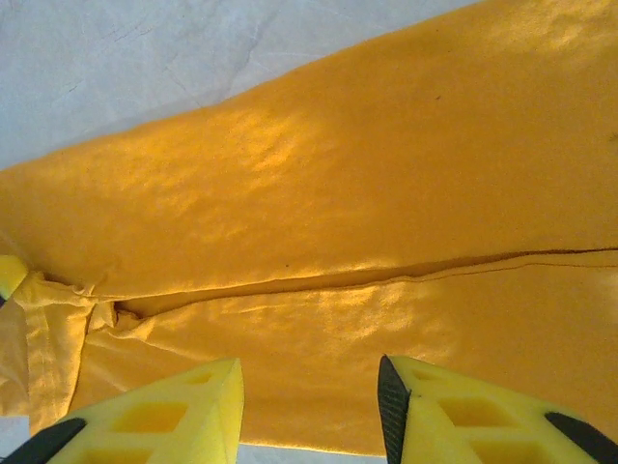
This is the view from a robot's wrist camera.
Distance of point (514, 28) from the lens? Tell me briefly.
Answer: The distance from the camera to point (514, 28) is 155 mm.
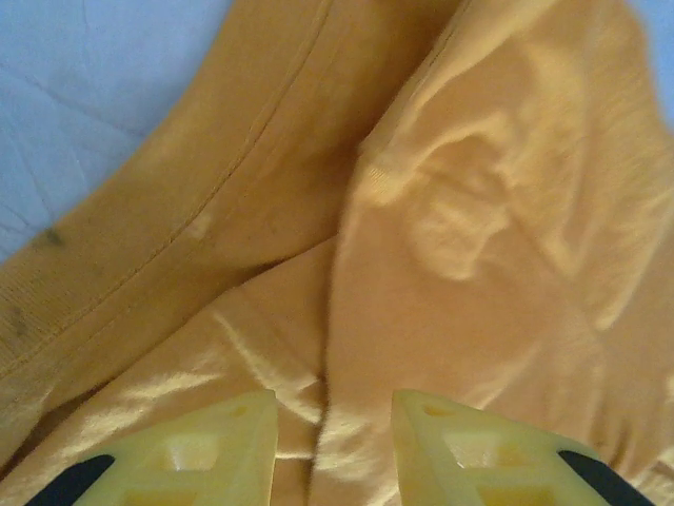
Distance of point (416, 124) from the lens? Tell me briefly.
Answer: The distance from the camera to point (416, 124) is 114 mm.
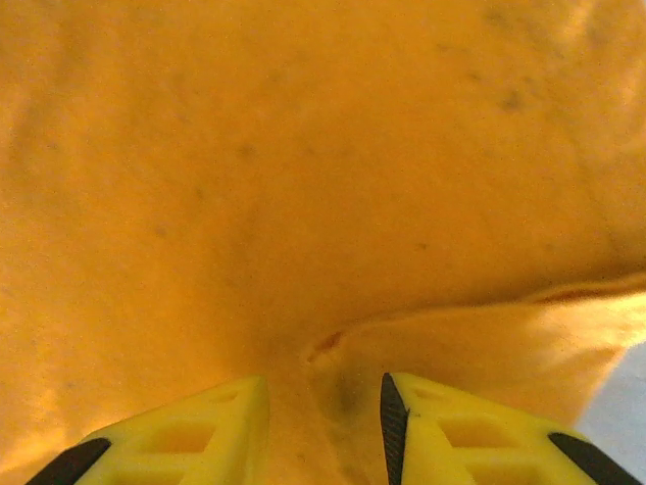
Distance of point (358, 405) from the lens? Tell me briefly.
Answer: The distance from the camera to point (358, 405) is 108 mm.
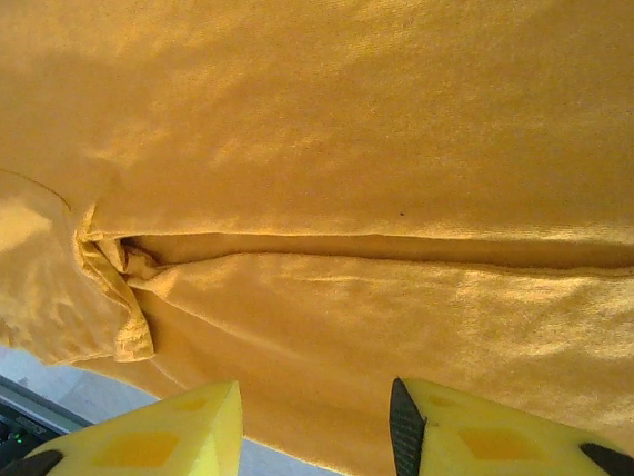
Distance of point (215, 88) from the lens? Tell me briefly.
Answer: The distance from the camera to point (215, 88) is 154 mm.
